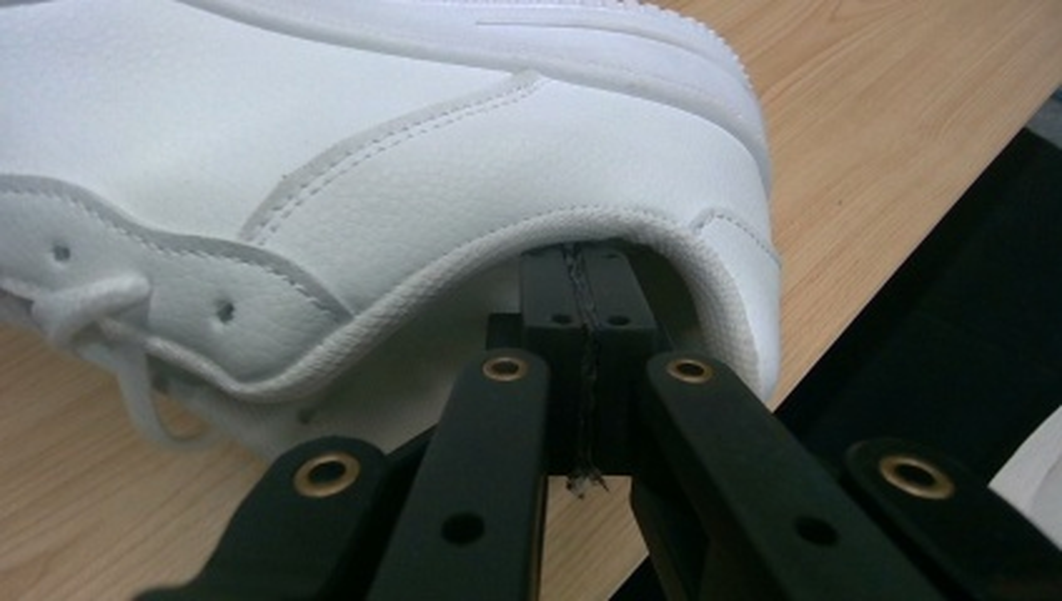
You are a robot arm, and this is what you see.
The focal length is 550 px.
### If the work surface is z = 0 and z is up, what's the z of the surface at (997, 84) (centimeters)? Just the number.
0.0

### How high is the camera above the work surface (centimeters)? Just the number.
15.7

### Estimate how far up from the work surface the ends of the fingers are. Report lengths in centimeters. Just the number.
6.7

